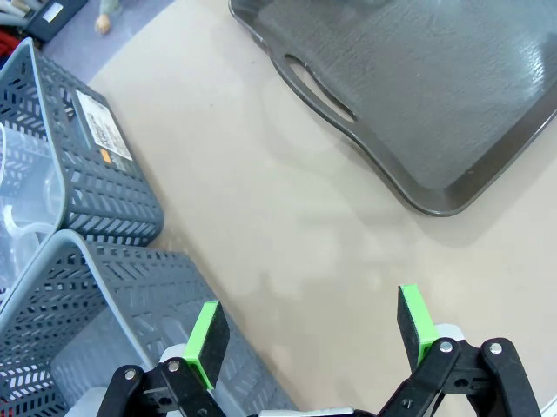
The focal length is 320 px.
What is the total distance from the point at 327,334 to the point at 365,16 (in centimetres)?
28.5

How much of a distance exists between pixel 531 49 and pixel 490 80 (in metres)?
0.075

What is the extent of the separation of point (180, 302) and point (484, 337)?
0.237m

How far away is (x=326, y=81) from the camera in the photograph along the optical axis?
252 mm

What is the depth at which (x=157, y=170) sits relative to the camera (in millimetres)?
287

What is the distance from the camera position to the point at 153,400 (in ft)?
0.292

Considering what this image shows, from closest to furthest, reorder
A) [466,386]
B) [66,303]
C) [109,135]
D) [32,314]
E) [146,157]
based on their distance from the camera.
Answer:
[466,386] < [32,314] < [66,303] < [109,135] < [146,157]

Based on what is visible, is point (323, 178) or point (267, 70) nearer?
point (323, 178)

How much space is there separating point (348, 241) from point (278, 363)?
0.117 meters

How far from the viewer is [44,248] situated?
15.2 centimetres

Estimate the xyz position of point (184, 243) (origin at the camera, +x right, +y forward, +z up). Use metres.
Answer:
(-0.087, 0.272, -0.027)

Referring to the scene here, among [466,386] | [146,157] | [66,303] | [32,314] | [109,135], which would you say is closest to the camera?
[466,386]

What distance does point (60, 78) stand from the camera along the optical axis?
0.735 ft

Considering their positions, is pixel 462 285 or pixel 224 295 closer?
pixel 462 285

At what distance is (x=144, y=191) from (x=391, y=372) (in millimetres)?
261

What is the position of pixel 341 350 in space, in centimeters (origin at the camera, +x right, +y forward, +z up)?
(4.8, 23.2, -10.9)

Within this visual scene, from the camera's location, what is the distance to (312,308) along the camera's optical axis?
9.51 inches

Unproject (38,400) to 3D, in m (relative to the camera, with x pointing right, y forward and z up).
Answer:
(-0.297, 0.251, -0.230)

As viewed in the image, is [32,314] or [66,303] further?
[66,303]

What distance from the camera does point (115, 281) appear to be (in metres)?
0.151

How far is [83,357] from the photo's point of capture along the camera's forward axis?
28.4cm

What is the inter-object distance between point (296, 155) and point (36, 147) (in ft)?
1.022

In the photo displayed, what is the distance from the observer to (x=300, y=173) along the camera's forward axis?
25.4 cm
